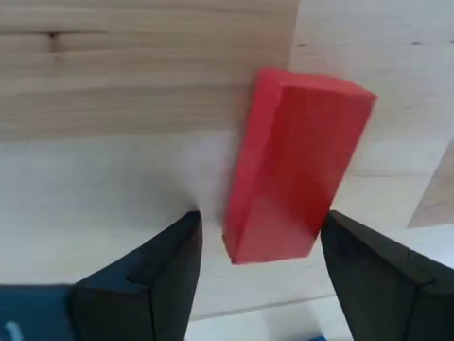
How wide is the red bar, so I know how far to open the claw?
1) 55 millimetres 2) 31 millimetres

2

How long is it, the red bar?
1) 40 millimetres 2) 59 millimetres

2

